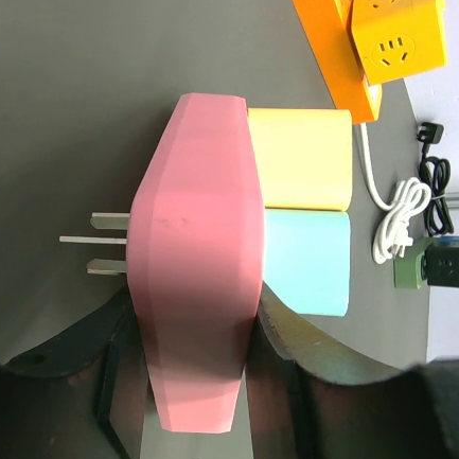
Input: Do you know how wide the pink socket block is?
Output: Approx. 3.1 cm.
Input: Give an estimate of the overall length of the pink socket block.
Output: Approx. 13.5 cm.
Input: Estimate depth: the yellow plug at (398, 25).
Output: Approx. 30.1 cm.
